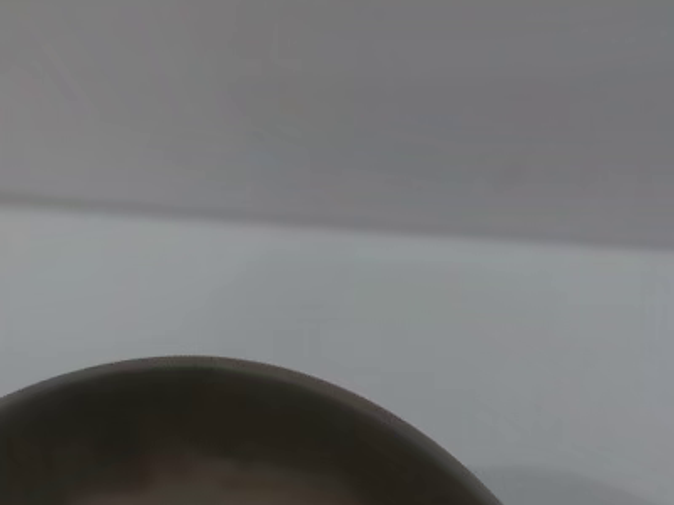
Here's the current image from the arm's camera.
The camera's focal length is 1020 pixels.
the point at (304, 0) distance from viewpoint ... 0.410 m
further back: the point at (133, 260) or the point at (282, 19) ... The point at (133, 260)
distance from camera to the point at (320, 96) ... 0.446 m
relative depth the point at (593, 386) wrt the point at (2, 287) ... -0.126 m
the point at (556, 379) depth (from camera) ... 0.416 m
